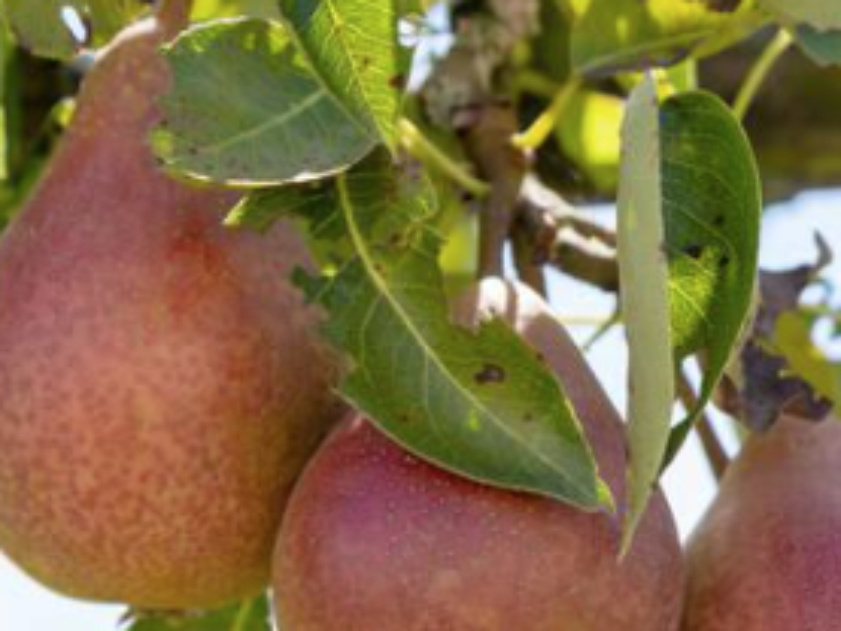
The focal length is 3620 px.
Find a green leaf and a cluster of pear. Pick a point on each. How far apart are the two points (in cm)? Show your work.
Green leaf: at (642, 301), depth ≈ 55.7 cm
Cluster of pear: at (484, 602), depth ≈ 58.2 cm
Gap across the image ≈ 5.3 cm
Depth gap = 58.2 - 55.7 = 2.5 cm
Distance = sqrt(gap across the image^2 + depth gap^2) = sqrt(5.3^2 + 2.5^2) = 5.9 cm
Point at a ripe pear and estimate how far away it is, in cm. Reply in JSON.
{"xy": [135, 371], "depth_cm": 59.9}
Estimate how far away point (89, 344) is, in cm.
59.8
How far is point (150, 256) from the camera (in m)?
0.606
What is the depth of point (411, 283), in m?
0.594
